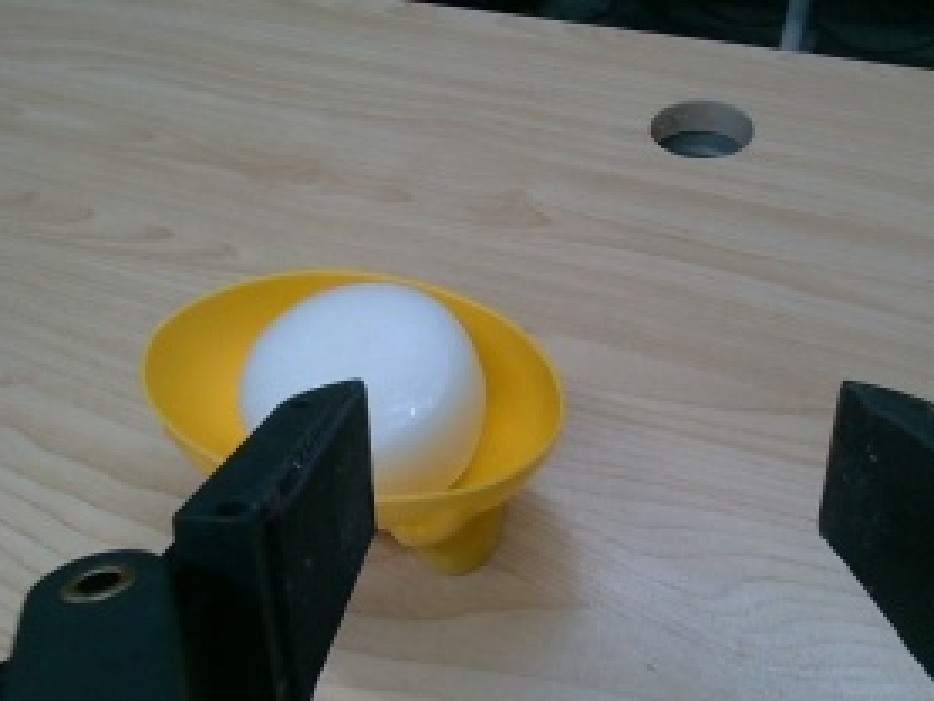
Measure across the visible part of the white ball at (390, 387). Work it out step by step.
True span ≈ 6.7 cm
Edge pixels: (266, 327), (481, 432)
Apparent span = √((481 - 266)² + (432 - 327)²) = 239 px
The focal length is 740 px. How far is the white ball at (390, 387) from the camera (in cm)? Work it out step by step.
Distance from the camera = focal length · true span / apparent span = 740 · 6.7 / 239 = 20.7 cm
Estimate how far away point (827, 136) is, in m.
0.348
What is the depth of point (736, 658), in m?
0.203
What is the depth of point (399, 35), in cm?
44.0
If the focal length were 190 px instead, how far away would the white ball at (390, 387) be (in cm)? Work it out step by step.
Distance from the camera = focal length · true span / apparent span = 190 · 6.7 / 239 = 5.3 cm
